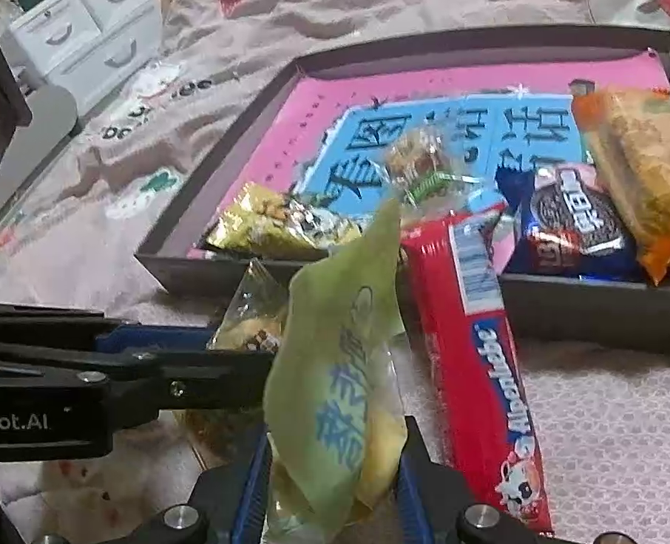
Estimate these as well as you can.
Question: So how far is pixel (177,72) from pixel (642,351), in mm?
Answer: 639

Question: So how far is pixel (625,487) from pixel (44,324), in mm?
Answer: 211

Question: So how far is pixel (544,384) from pixel (393,85), in mm?
Answer: 252

Question: Camera distance of pixel (642,351), in mm?
Answer: 134

Question: Find the distance between pixel (177,72) and the camera. [mm]
Answer: 579

Question: From the camera's point of view, is pixel (44,324) or pixel (625,487) farther away?
Answer: pixel (44,324)

Question: distance from camera to pixel (544,384), in mm?
Answer: 144

Question: Pixel (393,85) is how far from the camera, in mm?
Answer: 319

